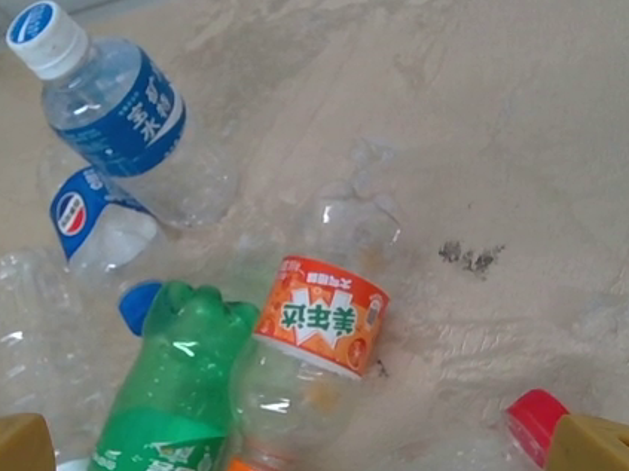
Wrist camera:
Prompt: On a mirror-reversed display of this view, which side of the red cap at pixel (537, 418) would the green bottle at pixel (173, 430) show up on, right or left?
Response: right

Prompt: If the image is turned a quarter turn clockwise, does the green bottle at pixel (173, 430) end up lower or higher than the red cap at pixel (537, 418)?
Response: higher

